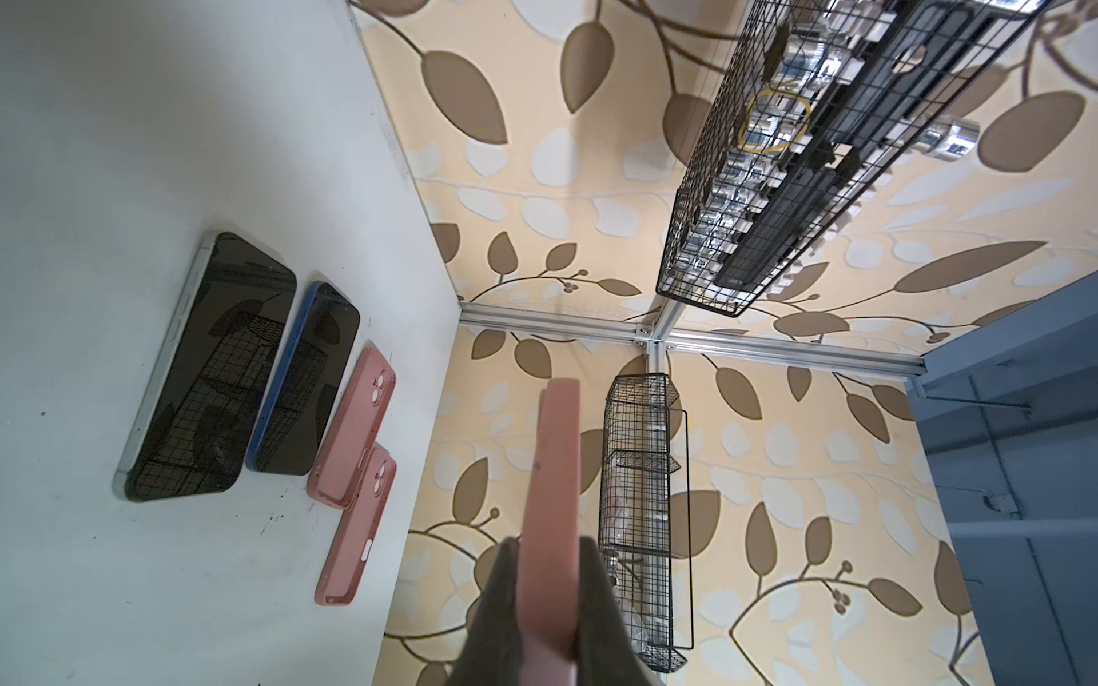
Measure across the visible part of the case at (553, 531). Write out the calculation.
Physical size ≈ 1.1 cm
Opposite edges: (521, 531), (578, 532)
Apparent size = √((578 − 521)² + (532 − 531)²) = 57 px
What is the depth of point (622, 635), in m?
0.06
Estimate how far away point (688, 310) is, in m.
0.73
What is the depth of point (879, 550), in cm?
66.3
